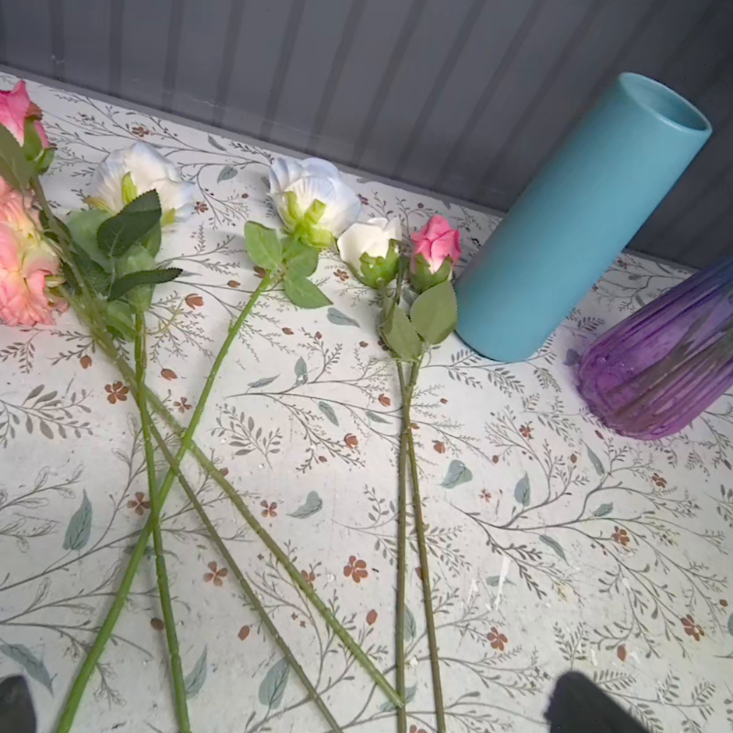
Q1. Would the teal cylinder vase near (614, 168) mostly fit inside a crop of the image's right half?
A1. yes

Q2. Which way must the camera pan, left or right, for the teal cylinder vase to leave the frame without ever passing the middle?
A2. left

